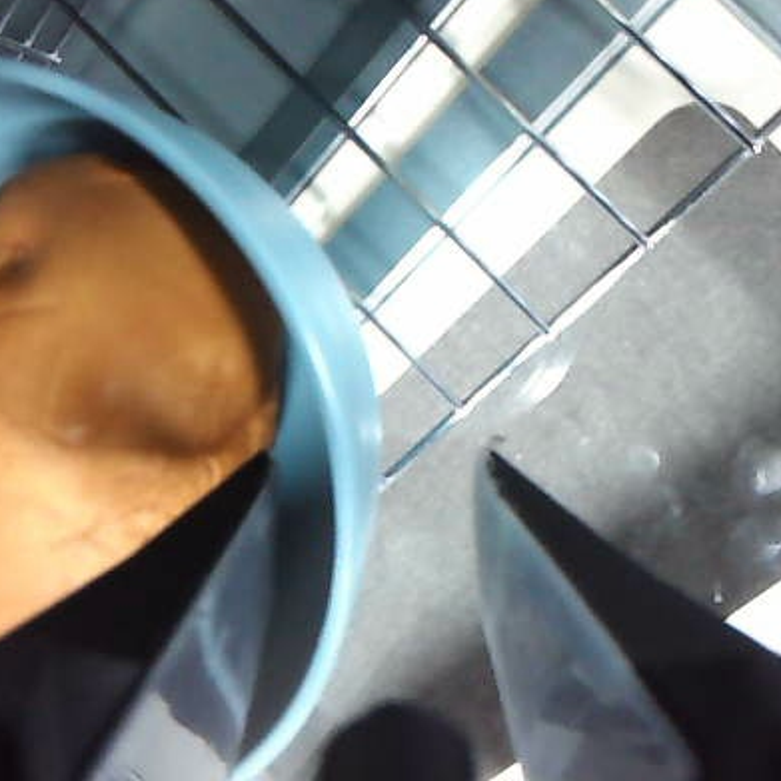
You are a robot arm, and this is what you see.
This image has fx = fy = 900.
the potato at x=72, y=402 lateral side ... Left.
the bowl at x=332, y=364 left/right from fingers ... Left 7 millimeters.
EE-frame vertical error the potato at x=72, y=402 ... Up 12 millimeters.
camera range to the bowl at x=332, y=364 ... 123 millimeters.
